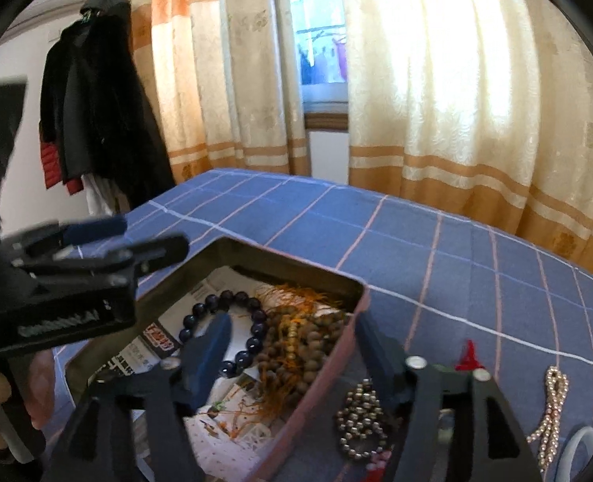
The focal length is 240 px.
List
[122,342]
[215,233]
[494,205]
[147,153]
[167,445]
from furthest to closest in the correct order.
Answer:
[147,153], [494,205], [215,233], [122,342], [167,445]

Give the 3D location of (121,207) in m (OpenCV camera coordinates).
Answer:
(-0.889, -0.187, 0.994)

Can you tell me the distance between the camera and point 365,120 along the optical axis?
57.8 centimetres

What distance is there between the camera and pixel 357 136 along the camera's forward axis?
609 millimetres

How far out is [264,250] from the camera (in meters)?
0.20

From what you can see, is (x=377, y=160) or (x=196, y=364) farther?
(x=377, y=160)

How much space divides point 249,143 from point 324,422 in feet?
2.52

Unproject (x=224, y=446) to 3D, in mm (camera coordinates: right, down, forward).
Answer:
(-43, 125, 104)

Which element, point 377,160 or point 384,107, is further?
point 377,160

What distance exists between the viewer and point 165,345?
0.17 metres

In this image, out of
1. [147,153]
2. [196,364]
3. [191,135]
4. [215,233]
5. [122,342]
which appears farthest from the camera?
[191,135]

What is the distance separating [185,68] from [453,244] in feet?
3.52

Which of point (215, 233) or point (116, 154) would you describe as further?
point (116, 154)

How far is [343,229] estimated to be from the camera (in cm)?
29.1

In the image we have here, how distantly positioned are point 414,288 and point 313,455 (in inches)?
6.56

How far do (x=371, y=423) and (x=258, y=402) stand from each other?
2.91 inches

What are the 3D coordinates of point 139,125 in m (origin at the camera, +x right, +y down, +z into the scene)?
(-0.607, -0.465, 0.724)

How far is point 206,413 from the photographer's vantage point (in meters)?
0.12

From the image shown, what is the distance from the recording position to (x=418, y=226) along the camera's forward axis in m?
0.28

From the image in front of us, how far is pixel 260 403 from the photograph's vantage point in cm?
13.0

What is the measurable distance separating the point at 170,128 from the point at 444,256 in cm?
107.9

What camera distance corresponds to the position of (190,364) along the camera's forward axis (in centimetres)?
7.1
